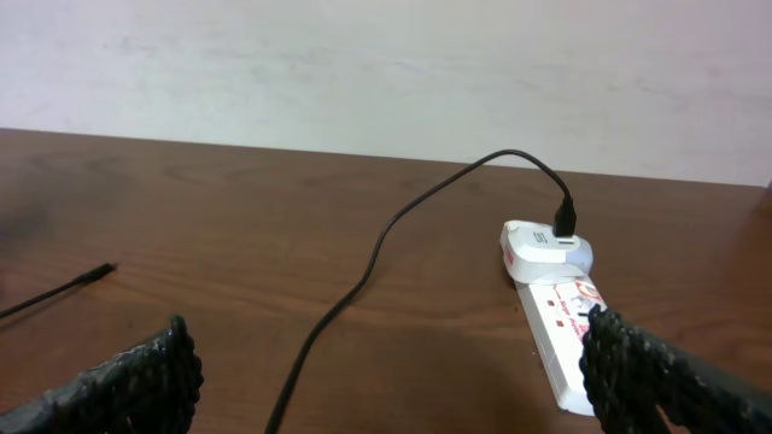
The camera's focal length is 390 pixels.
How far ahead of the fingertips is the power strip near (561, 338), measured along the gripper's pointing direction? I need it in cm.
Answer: 15.2
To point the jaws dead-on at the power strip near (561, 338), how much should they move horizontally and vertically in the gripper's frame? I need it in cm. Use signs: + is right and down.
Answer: [13.0, 13.0]
